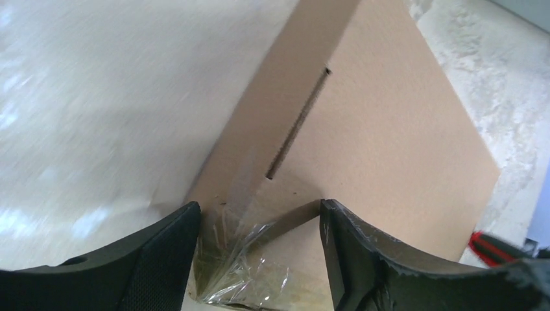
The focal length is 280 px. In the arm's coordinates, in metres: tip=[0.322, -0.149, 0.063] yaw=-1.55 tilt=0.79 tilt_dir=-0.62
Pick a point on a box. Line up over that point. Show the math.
Box: pixel (350, 131)
Going straight down, the gripper lands at: (264, 203)
Offset right in the picture ≈ 0.048 m
Offset up in the picture ≈ 0.037 m
Picture right, in the arm's axes = (cos(yaw), sin(yaw)) = (cos(-1.55), sin(-1.55)) = (0.021, -1.000)
Picture up, in the arm's axes = (-sin(yaw), cos(yaw)) = (1.000, 0.021)
Move = offset right × picture right + offset up × picture up = 0.048 × (0.021, -1.000) + 0.037 × (1.000, 0.021) = (0.038, -0.047) m
New position = tip + move = (0.322, -0.149) + (0.038, -0.047) = (0.360, -0.196) m
Length of the move = √(0.038² + (-0.047)²) = 0.060 m
Lined up to begin with (within 0.02 m)? 0.060 ≥ 0.02, so no
